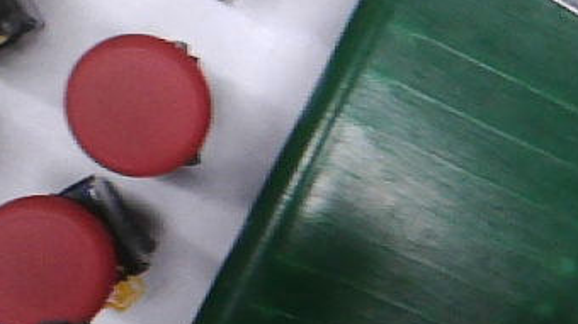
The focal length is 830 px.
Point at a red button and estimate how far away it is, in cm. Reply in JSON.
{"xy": [138, 99], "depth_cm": 22.2}
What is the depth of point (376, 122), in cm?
23.8
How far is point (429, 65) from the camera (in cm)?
23.8
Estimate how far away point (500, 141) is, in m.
0.243
